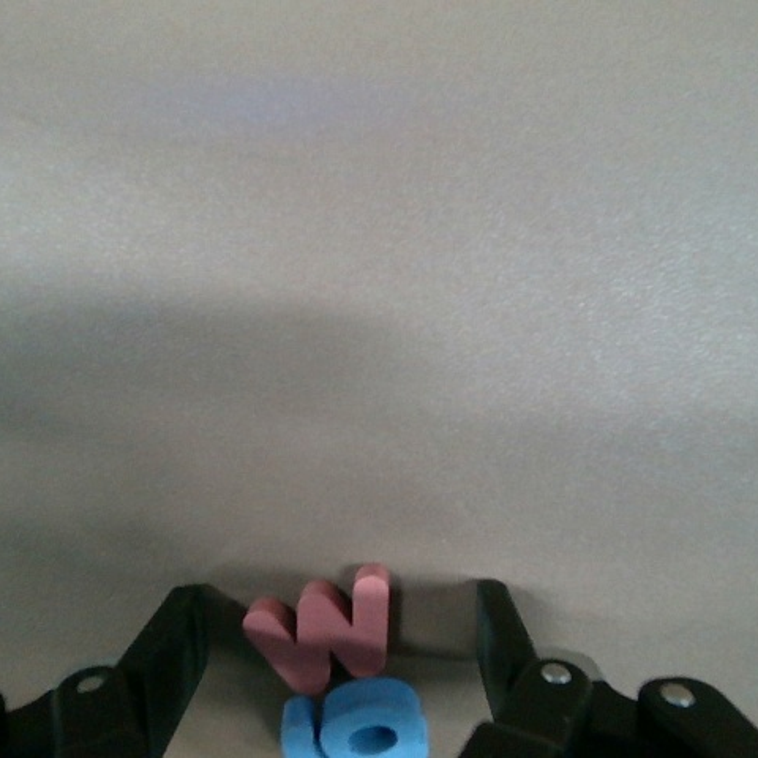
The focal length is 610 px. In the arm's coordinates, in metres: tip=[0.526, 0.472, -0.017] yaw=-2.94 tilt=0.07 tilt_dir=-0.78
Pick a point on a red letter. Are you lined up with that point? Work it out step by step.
Red letter: at (324, 634)
Going straight down, the gripper lands at: (339, 604)
Gap right in the image ≈ -0.002 m
Gap up in the image ≈ 0.000 m
Image right, in the arm's axes = (cos(yaw), sin(yaw)) = (cos(-2.94), sin(-2.94)) = (-0.980, -0.200)
Image up, in the arm's axes = (-sin(yaw), cos(yaw)) = (0.200, -0.980)
Move = gap right × image right + gap up × image up = -0.002 × (-0.980, -0.200) + 0.000 × (0.200, -0.980) = (0.002, 0.000) m
Goal = tip + move = (0.526, 0.472) + (0.002, 0.000) = (0.528, 0.472) m
Distance to move = √(0.002² + 0.000²) = 0.002 m
Lined up (within 0.02 m)? 0.002 < 0.02, so yes
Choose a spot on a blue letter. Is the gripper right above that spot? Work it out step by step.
Blue letter: at (373, 728)
Going straight down, the gripper lands at: (339, 604)
Gap right in the image ≈ 0.009 m
Gap up in the image ≈ -0.024 m
Image right, in the arm's axes = (cos(yaw), sin(yaw)) = (cos(-2.94), sin(-2.94)) = (-0.980, -0.200)
Image up, in the arm's axes = (-sin(yaw), cos(yaw)) = (0.200, -0.980)
Move = gap right × image right + gap up × image up = 0.009 × (-0.980, -0.200) + (-0.024) × (0.200, -0.980) = (-0.014, 0.022) m
Goal = tip + move = (0.526, 0.472) + (-0.014, 0.022) = (0.512, 0.494) m
Distance to move = √((-0.014)² + 0.022²) = 0.026 m
Lined up (within 0.02 m)? 0.026 ≥ 0.02, so no
